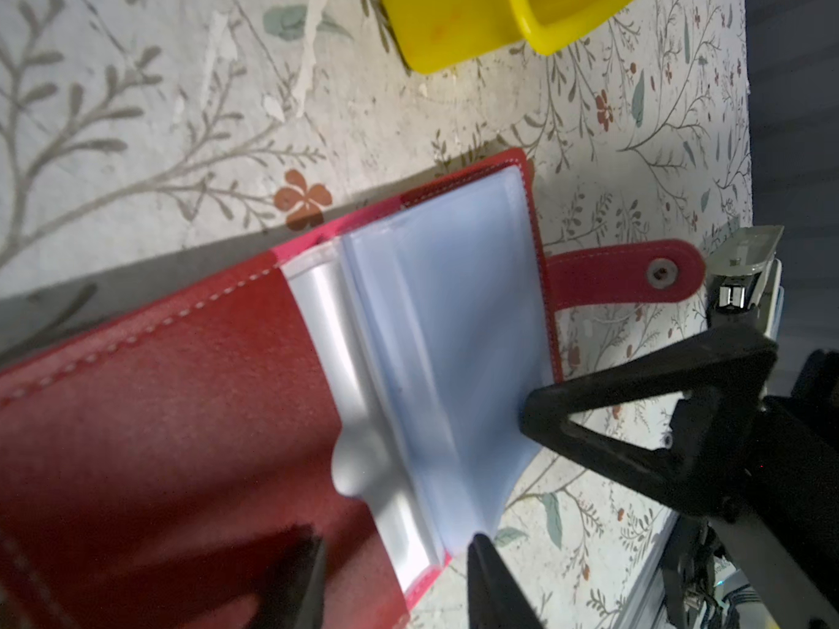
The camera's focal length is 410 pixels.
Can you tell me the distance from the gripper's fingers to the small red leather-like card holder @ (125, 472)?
0.058 m
